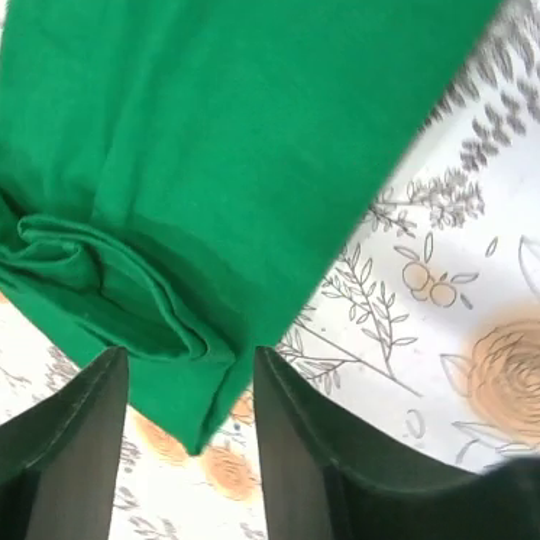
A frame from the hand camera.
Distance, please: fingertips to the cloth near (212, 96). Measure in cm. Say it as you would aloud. eleven centimetres
